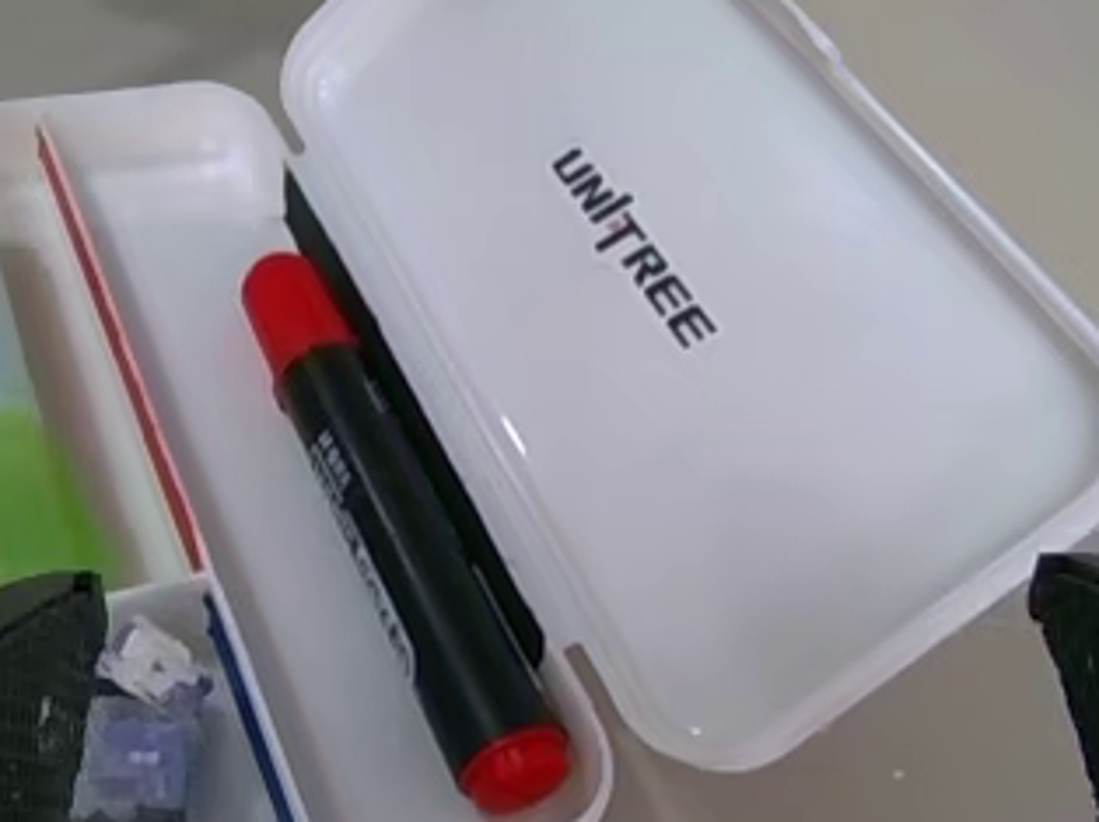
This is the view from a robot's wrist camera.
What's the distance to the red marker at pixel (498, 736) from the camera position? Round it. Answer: About 0.20 m.
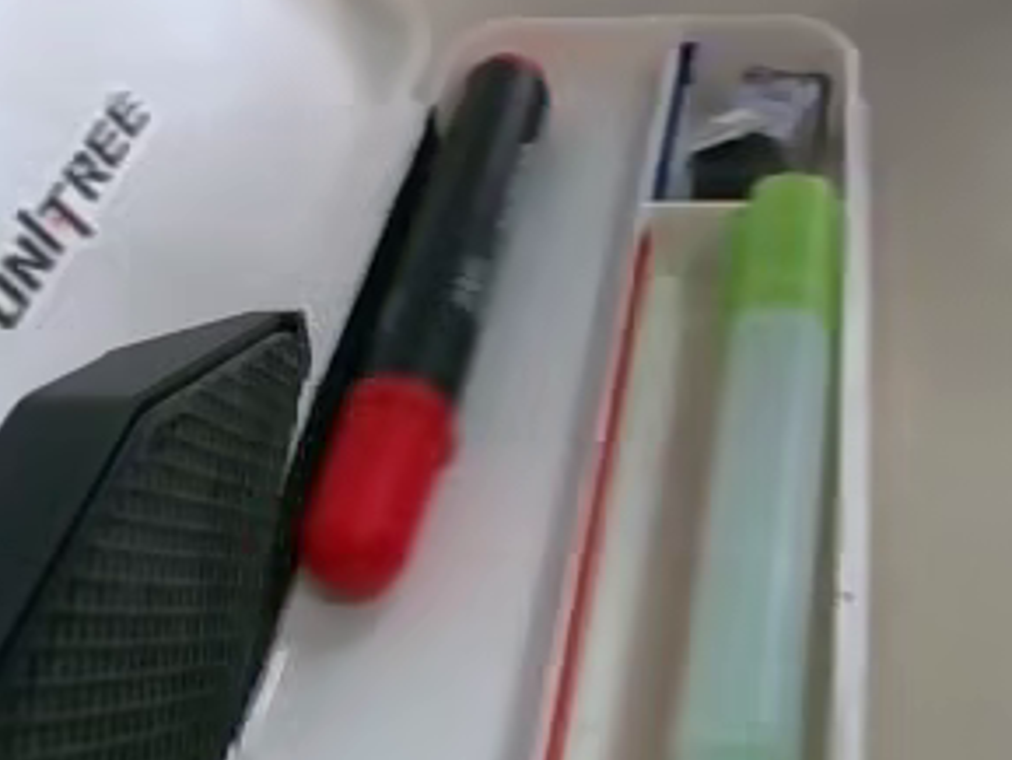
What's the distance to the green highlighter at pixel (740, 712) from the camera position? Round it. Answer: About 0.17 m.
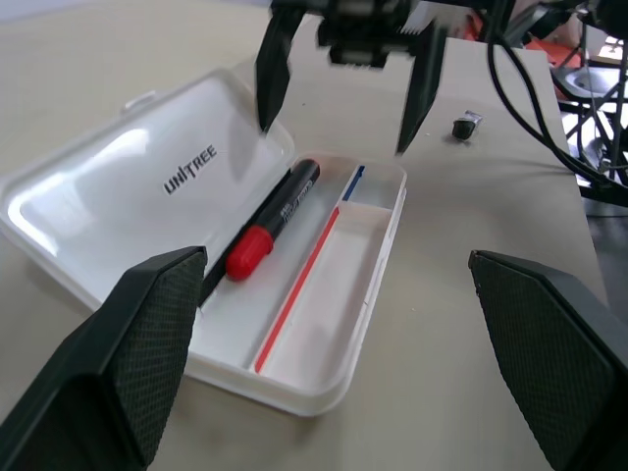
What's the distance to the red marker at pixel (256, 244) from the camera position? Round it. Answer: About 0.24 m.
